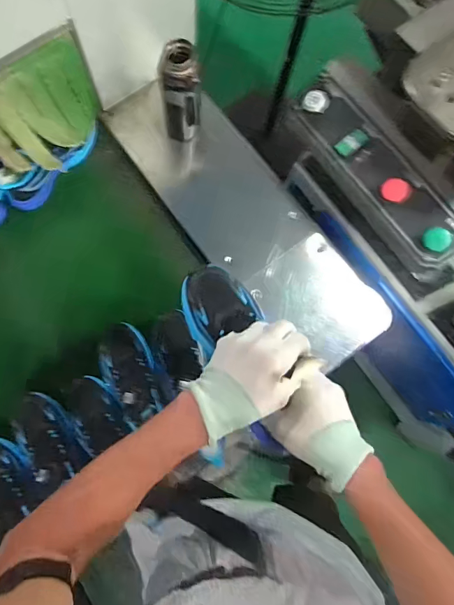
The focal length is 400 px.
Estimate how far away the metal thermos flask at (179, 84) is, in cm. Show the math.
Endpoints: (173, 39), (188, 142)
Actual span ≈ 22.0 cm
Span in the image = √((188 − 173)² + (142 − 39)²) = 104 px
Distance from the camera = focal length × actual span ÷ span in the image = 400 × 22.0 ÷ 104 = 84.6 cm
